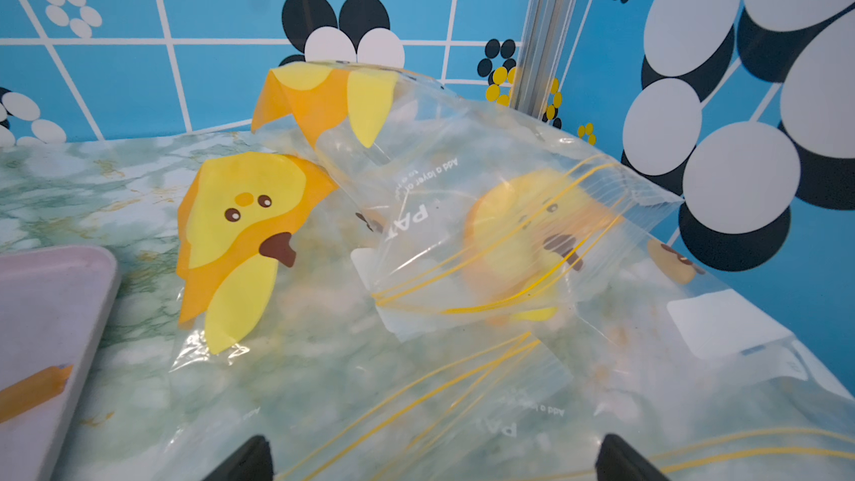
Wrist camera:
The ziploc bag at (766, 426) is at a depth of 7 in.
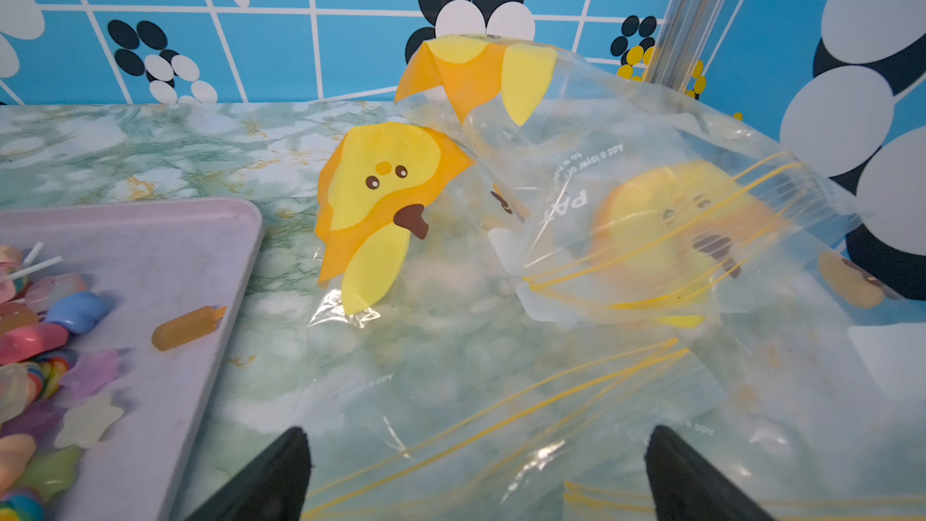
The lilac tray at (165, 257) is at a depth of 8 in.
